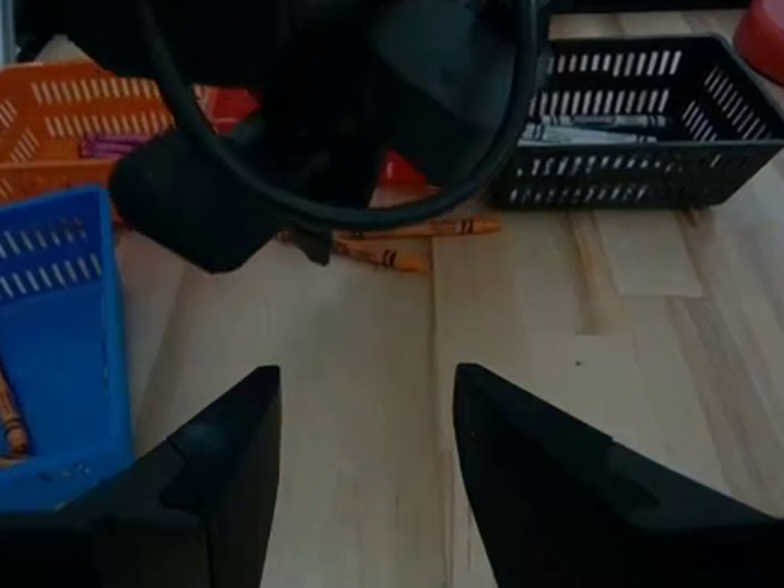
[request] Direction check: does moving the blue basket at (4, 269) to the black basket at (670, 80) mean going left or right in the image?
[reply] right
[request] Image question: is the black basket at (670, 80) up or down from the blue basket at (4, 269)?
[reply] up
